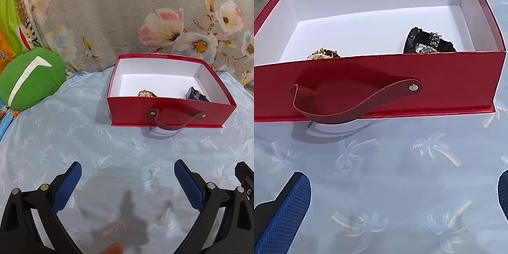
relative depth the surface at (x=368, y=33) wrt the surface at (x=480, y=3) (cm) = 11
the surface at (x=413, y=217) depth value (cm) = 23
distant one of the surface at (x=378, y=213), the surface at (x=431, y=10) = surface at (x=431, y=10)
